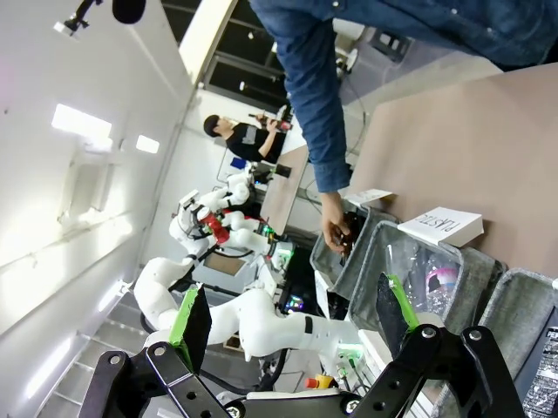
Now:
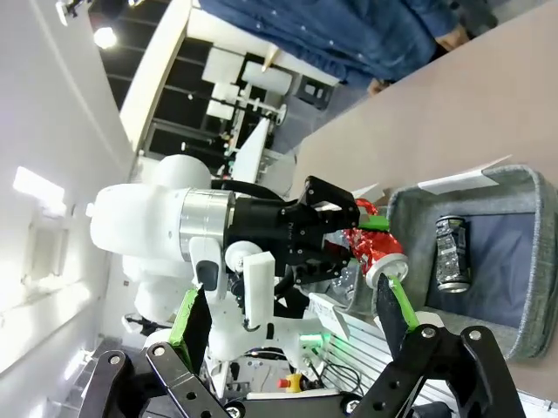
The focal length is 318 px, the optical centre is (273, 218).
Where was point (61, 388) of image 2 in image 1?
[93, 321]
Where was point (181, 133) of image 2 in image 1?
[244, 68]
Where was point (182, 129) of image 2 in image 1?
[246, 64]
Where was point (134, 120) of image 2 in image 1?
[195, 52]
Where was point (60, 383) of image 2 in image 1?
[92, 315]
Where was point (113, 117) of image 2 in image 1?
[171, 50]
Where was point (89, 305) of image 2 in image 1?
[132, 237]
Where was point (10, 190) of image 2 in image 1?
[49, 128]
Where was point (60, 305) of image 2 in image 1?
[100, 239]
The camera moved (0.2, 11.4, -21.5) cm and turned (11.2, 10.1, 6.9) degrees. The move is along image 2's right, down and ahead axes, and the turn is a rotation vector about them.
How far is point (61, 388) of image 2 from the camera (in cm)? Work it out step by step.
In image 1: (93, 321)
Lens distortion: too large to triangulate
Depth by eye ≈ 294.6 cm
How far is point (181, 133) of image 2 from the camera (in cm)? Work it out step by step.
In image 1: (244, 68)
Lens distortion: too large to triangulate
Depth by eye ≈ 537.1 cm
